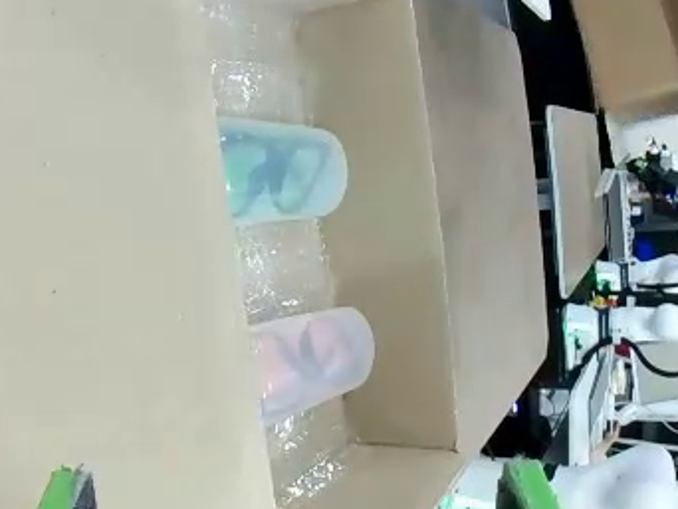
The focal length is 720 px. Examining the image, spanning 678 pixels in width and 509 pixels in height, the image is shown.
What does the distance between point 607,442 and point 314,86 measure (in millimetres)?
2944

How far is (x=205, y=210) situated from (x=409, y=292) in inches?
11.23

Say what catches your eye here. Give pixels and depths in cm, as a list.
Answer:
- large open box (32,294): 22.2 cm

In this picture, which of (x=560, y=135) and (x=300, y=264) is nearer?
(x=300, y=264)

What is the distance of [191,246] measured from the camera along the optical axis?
268 mm

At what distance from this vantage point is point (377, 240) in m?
0.54

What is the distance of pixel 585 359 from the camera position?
232.8cm

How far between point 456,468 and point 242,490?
0.26 metres

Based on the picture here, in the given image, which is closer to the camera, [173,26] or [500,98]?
[173,26]

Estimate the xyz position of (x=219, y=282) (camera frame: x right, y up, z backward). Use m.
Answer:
(-0.047, -0.011, -0.277)

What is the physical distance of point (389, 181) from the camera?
0.53 metres

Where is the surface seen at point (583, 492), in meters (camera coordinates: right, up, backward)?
(0.431, -0.407, -1.155)

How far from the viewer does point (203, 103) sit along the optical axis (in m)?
0.28

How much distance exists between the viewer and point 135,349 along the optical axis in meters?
0.25

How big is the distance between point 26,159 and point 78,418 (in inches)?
3.55

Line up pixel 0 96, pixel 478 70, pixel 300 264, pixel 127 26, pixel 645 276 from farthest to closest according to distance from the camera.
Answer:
pixel 645 276 > pixel 478 70 > pixel 300 264 > pixel 127 26 > pixel 0 96

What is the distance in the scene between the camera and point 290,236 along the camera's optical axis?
509mm

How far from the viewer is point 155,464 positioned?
0.25m
